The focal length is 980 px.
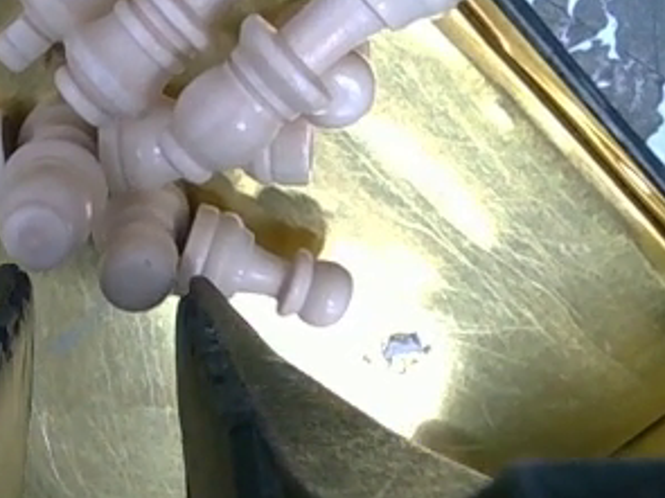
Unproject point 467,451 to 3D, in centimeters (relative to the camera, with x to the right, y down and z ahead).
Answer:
(2.3, 3.6, 18.9)

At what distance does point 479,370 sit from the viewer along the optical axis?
183 mm

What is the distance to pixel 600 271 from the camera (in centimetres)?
17.9

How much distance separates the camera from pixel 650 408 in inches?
7.51

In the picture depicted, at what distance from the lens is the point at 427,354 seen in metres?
0.180

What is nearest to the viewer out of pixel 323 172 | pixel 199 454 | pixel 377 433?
pixel 377 433

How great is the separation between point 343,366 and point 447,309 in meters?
0.020

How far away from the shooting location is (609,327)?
0.601 ft

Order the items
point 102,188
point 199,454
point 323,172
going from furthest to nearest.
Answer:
point 323,172 > point 102,188 > point 199,454

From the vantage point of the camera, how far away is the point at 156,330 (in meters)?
0.170

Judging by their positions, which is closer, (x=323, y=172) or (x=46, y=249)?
(x=46, y=249)

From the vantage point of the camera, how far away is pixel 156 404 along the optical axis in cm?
17.6

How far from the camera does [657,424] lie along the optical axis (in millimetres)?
193

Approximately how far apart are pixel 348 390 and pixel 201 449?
76 millimetres

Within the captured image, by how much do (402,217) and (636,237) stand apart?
0.129 feet

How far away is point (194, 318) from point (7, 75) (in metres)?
0.057

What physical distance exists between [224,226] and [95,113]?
0.112 feet

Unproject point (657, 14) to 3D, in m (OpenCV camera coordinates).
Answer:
(0.050, -0.037, 0.166)

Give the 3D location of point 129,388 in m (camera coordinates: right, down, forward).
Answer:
(-0.036, 0.025, 0.174)

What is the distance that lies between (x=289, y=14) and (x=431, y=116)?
41 mm

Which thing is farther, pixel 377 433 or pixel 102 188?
pixel 102 188

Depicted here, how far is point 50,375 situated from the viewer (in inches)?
6.70
